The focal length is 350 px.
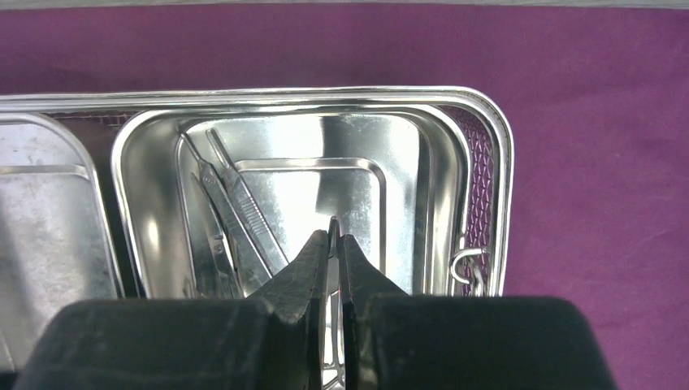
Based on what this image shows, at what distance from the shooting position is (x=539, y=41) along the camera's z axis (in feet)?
0.598

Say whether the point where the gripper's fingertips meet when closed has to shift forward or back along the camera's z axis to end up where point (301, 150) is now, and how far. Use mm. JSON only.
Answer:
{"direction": "forward", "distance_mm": 48}

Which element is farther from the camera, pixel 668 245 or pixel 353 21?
pixel 668 245

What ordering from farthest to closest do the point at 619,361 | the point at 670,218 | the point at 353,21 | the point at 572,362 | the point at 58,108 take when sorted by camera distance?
the point at 619,361, the point at 670,218, the point at 353,21, the point at 58,108, the point at 572,362

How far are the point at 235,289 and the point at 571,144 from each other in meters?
0.216

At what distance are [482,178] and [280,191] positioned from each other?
111 mm

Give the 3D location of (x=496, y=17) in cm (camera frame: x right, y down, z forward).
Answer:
(8.1, -9.4, 18.0)

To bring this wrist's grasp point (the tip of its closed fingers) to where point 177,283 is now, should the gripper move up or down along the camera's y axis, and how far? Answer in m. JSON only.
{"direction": "down", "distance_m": 0.029}

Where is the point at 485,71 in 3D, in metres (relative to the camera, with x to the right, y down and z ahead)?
(0.078, -0.068, 0.187)

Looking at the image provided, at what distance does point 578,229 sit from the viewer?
209 millimetres

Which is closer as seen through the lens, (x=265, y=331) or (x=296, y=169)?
(x=265, y=331)

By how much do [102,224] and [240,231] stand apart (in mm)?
70

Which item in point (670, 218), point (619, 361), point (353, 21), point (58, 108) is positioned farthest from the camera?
point (619, 361)

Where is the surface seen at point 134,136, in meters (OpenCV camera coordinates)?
(-0.092, -0.028, 0.156)

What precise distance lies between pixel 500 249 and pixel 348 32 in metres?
0.132

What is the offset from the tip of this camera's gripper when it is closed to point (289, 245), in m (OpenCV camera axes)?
(-0.028, 0.010, 0.063)

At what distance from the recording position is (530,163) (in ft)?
0.655

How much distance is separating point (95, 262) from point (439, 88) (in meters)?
0.227

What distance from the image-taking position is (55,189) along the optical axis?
207mm

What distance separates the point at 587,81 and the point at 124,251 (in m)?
0.253

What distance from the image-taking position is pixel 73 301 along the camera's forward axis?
8.97 inches

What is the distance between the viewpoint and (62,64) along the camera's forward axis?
0.194 metres

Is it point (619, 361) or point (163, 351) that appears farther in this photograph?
point (619, 361)

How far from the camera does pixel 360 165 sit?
0.651 feet

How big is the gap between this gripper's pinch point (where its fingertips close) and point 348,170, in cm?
6.1

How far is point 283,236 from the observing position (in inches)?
8.31

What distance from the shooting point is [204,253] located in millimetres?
213
